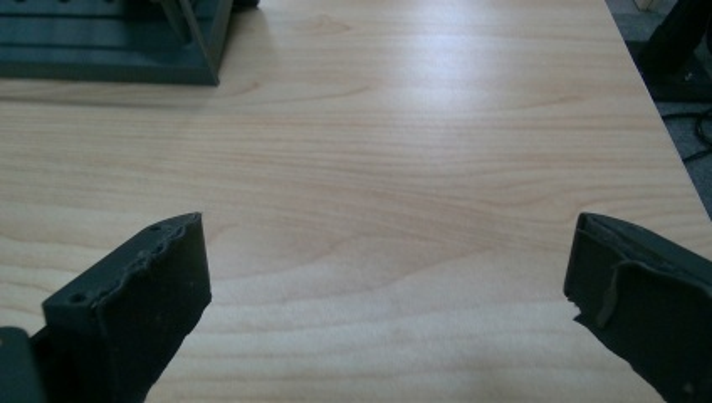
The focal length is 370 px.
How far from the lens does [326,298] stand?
14.0cm

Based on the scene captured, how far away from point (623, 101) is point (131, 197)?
25.3 centimetres

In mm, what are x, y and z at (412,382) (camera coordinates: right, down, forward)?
(19, 60, 121)

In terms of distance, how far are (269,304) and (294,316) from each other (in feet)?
0.037

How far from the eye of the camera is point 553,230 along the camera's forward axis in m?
0.149

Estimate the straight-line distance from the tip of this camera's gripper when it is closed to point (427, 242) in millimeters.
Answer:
45

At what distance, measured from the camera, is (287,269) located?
0.148 metres

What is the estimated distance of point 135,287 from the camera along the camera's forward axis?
62mm

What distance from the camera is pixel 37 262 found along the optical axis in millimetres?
157

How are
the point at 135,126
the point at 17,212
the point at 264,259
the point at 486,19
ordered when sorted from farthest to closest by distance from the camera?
1. the point at 486,19
2. the point at 135,126
3. the point at 17,212
4. the point at 264,259

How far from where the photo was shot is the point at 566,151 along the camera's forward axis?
0.172 meters

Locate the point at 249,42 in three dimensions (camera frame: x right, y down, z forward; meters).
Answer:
(-0.071, -0.106, 0.244)

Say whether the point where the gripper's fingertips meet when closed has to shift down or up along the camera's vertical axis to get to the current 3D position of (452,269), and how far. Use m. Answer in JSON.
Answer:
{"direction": "down", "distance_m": 0.020}

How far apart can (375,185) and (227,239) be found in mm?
70

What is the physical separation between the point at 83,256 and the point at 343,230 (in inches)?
4.48

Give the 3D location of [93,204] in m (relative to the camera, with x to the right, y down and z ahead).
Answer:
(-0.126, 0.001, 0.174)

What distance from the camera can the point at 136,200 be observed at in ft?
0.569

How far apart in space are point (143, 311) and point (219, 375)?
0.247 feet

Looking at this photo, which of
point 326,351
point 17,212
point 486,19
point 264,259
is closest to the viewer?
point 326,351

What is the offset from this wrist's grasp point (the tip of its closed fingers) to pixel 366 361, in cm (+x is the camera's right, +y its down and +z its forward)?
(-0.5, 4.9, 1.3)

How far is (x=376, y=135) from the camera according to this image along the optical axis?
18.7 cm

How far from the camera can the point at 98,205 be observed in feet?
0.568

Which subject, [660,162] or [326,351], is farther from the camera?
[660,162]

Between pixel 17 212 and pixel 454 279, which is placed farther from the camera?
pixel 17 212

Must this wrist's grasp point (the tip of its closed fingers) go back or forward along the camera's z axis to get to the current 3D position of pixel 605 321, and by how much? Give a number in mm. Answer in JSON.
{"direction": "back", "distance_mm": 39}

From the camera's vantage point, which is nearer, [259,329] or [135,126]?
[259,329]

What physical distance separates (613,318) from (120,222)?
0.186 meters
